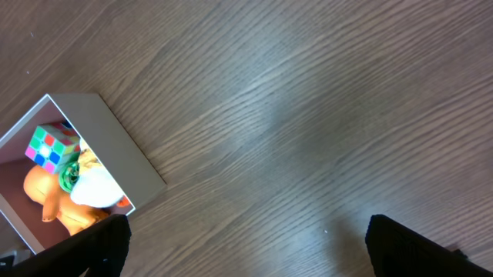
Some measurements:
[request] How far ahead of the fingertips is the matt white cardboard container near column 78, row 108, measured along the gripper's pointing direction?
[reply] ~26.3cm
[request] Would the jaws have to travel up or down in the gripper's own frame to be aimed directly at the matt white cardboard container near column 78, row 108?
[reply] down
